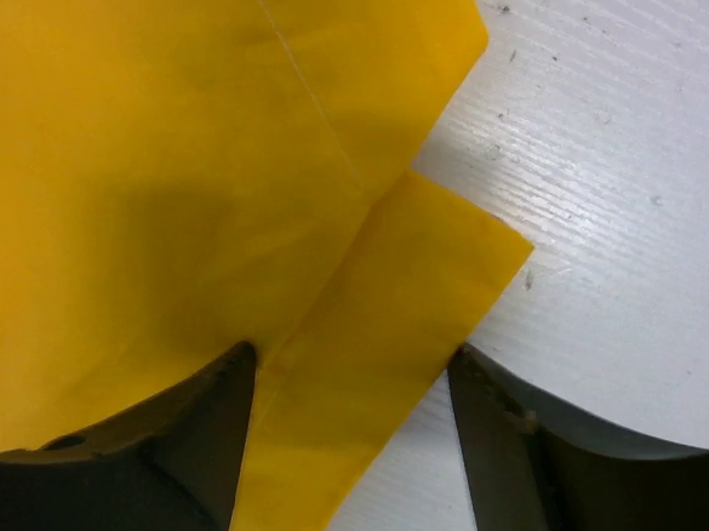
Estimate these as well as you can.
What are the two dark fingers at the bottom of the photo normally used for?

They are normally used for gripping and holding objects.

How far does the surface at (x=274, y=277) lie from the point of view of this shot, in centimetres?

14.0cm

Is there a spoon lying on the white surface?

No, there is no spoon in view on the white surface.

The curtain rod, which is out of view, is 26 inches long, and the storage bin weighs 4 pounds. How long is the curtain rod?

The curtain rod is 26 inches long.

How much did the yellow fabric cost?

I can't tell what the yellow fabric cost from the photo.

